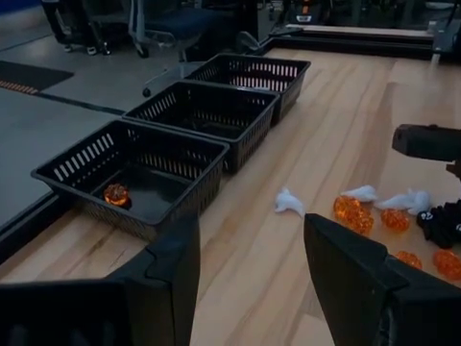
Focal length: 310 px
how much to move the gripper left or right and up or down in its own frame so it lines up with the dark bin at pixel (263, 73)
In gripper coordinates, pointing the fingers straight at the dark bin at pixel (263, 73) calls for a shift of 2.5 centimeters to the right and 4.0 centimeters up.

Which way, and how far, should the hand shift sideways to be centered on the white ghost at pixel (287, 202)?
3.4 centimeters to the right, more or less.

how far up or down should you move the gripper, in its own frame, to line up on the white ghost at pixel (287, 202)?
In the tool frame, the vertical correction needed to align with the white ghost at pixel (287, 202) is 6.6 centimeters down.

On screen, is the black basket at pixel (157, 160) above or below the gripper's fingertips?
The black basket at pixel (157, 160) appears above the gripper's fingertips in the camera image.

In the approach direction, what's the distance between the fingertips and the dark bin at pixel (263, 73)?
That'd be 40.0 centimeters.

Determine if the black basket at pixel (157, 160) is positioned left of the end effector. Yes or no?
yes

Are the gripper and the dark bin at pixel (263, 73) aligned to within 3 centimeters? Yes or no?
no

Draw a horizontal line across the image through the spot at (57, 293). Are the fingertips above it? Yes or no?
Yes.

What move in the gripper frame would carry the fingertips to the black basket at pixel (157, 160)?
Move the gripper 10.4 centimeters to the left, 4.7 centimeters down and 23.8 centimeters forward.

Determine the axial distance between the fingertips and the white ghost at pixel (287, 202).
16.7 centimeters ahead.

